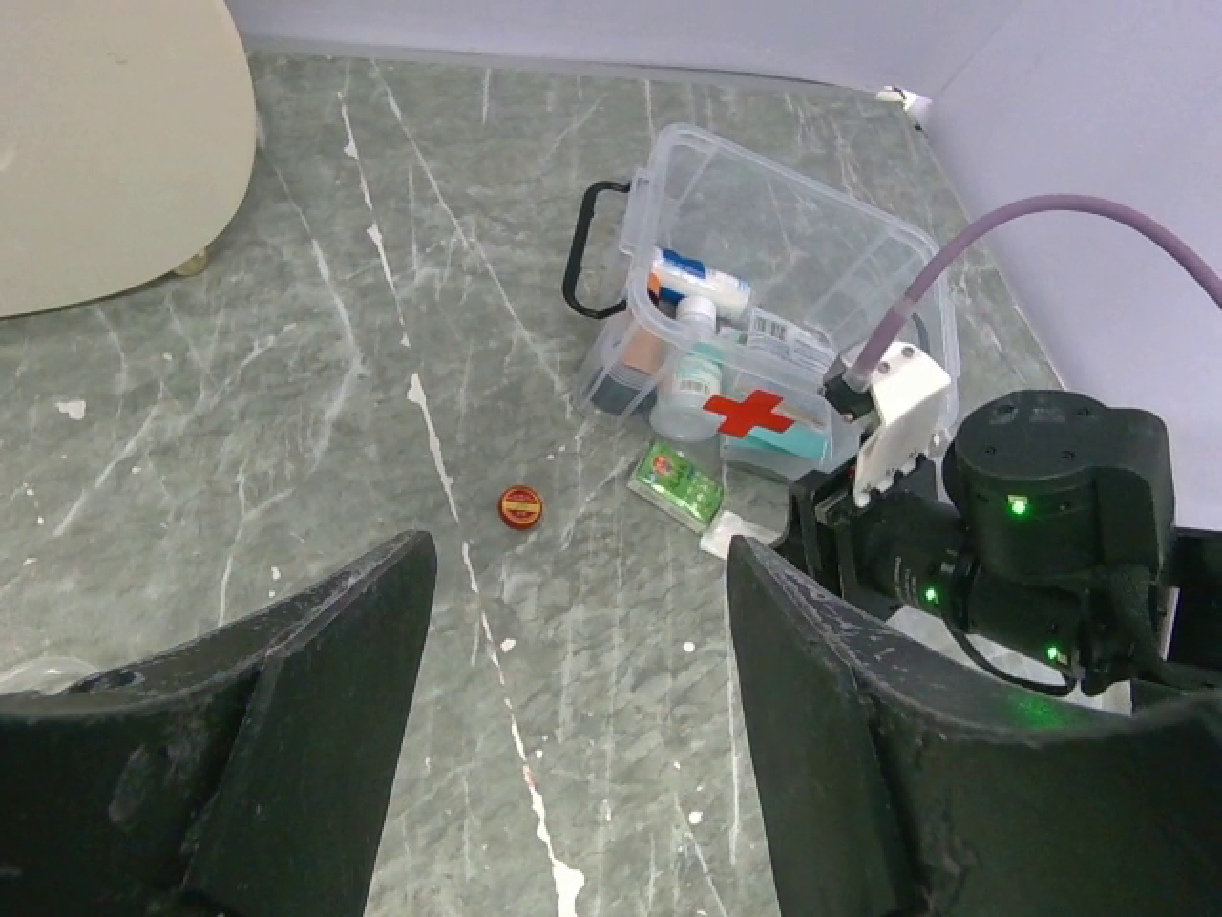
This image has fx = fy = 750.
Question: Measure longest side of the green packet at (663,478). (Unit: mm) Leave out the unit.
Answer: 59

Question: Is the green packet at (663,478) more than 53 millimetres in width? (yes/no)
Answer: no

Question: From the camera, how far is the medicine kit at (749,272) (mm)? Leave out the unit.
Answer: 570

